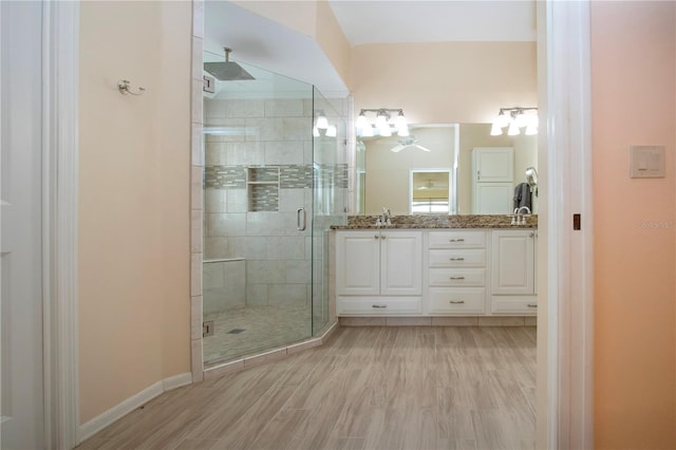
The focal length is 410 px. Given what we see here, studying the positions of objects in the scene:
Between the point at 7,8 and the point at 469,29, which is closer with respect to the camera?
the point at 7,8

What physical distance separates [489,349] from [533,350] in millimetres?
297

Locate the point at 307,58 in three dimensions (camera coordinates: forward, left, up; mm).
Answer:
(3369, 246, 1360)

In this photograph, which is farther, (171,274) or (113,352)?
(171,274)

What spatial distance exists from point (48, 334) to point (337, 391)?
50.4 inches

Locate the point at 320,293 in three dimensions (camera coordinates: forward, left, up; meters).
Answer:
(3.39, 0.14, -0.56)

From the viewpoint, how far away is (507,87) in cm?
401

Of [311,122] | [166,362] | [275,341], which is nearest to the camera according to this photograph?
[166,362]

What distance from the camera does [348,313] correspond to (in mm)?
3555

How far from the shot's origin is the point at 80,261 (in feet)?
5.25

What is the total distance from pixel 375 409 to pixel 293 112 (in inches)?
98.2

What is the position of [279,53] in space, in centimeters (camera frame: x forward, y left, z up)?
(327, 47, 136)

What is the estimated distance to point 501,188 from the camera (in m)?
3.94

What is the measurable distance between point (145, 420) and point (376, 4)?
333 centimetres

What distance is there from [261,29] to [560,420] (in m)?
2.78

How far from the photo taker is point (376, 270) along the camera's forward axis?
11.6 ft

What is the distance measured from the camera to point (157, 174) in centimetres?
205

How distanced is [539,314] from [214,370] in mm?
1722

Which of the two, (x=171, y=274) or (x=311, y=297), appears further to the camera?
(x=311, y=297)

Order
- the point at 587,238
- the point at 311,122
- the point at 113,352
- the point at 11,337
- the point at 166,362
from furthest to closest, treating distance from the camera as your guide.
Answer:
the point at 311,122
the point at 166,362
the point at 113,352
the point at 11,337
the point at 587,238

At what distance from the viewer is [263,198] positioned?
3869 millimetres

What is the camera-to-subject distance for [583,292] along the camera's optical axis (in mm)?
1148

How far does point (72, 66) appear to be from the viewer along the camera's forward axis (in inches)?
60.9
